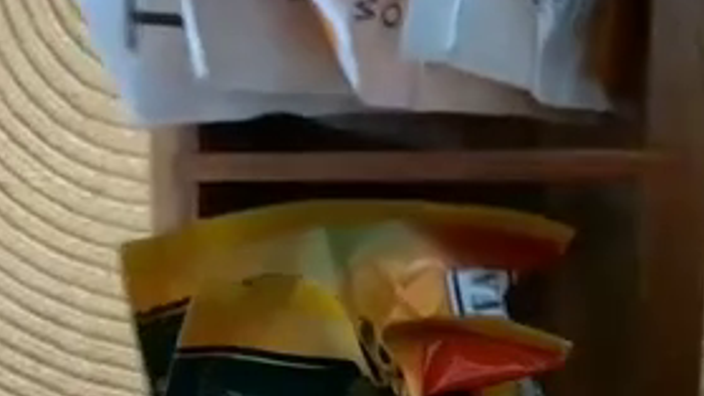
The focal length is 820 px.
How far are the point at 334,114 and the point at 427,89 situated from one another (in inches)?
0.66

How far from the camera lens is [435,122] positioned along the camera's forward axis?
0.384 feet

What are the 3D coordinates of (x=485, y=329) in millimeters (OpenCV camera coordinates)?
(17, 17, 105)

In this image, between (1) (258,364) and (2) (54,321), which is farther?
(2) (54,321)

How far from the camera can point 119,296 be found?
0.619 ft

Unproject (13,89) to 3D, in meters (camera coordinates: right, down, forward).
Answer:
(-0.080, -0.025, 0.196)

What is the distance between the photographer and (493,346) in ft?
0.339

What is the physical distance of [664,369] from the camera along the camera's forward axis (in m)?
0.114

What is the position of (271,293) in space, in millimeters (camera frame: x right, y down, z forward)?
(-11, 13, 110)

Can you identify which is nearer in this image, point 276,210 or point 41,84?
point 276,210

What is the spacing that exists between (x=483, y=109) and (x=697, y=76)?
0.031 metres

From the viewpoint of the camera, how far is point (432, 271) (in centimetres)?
11.0

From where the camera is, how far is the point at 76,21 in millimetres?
190

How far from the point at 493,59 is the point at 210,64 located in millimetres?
35

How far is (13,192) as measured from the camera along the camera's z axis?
0.645ft

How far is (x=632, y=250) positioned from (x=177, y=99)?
6.5cm

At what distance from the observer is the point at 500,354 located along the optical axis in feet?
0.337

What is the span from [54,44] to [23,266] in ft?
0.174

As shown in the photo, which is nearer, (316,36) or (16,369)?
(316,36)

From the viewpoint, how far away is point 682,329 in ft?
0.375

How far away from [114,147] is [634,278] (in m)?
0.122
